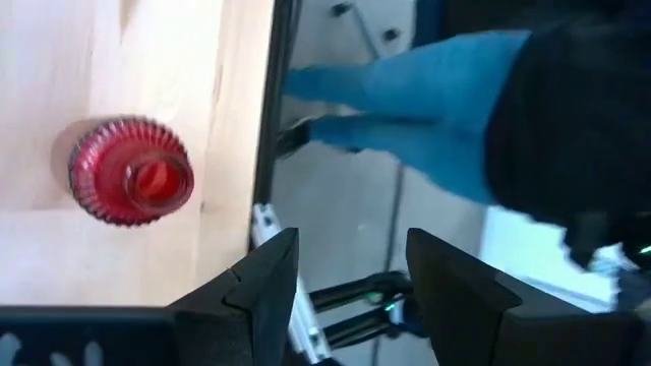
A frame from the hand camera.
What's the z-distance of the point at (250, 53) from the camera? I need it in centimeters.
=> 30.7 cm
How much greater is the camera distance to the point at (583, 123) than to the point at (56, 40)? I need it in centimeters.
=> 30.4 cm
is the camera less than 60 cm away from the point at (182, 282)
Reply YES or NO.
=> YES
I'm trying to figure out if the point at (269, 224) or the point at (465, 275) is closer to the camera. Which?
=> the point at (465, 275)
Please give distance of the point at (56, 40) from the point at (269, 224). I need it in centimeters.
=> 21.6 cm
